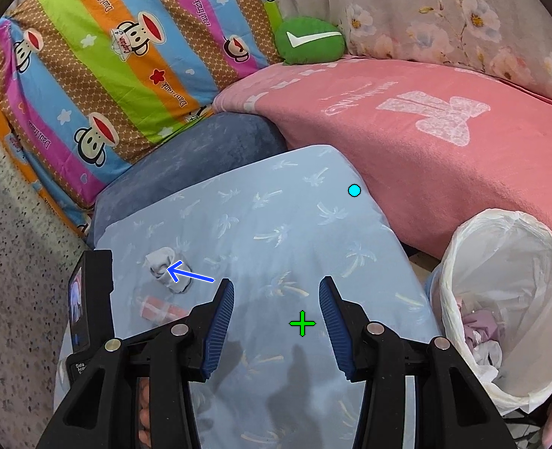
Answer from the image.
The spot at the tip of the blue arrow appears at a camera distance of 284 millimetres.
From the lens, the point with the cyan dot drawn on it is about 340 millimetres away.
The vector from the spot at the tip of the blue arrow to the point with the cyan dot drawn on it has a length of 290 millimetres.
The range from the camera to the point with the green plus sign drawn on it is 228 millimetres.
